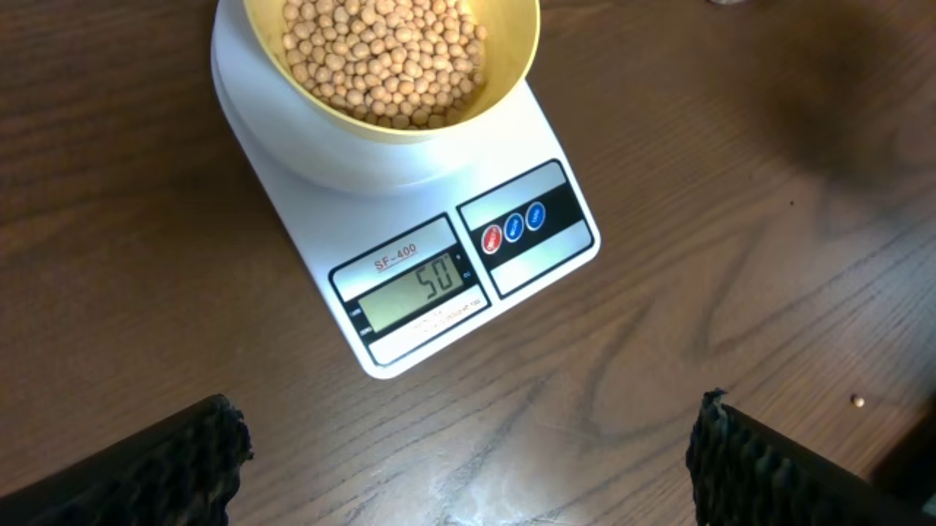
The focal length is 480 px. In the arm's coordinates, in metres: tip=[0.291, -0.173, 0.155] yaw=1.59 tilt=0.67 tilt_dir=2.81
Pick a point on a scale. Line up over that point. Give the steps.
Scale: pixel (293, 161)
Where the gripper would land: (390, 378)
Gap right in the image ~ -0.050 m
Gap up in the image ~ 0.098 m
Image right, in the arm's axes = (cos(yaw), sin(yaw)) = (cos(1.59), sin(1.59)) = (-0.019, 1.000)
Image up, in the arm's axes = (-sin(yaw), cos(yaw)) = (-1.000, -0.019)
Move = gap right * image right + gap up * image up = -0.050 * (-0.019, 1.000) + 0.098 * (-1.000, -0.019) = (-0.097, -0.052) m
New position = tip + move = (0.291, -0.173) + (-0.097, -0.052) = (0.194, -0.225) m
Distance to move = sqrt((-0.097)**2 + (-0.052)**2) = 0.110 m
Lined up before the move (within 0.02 m)? 0.110 >= 0.02, so no
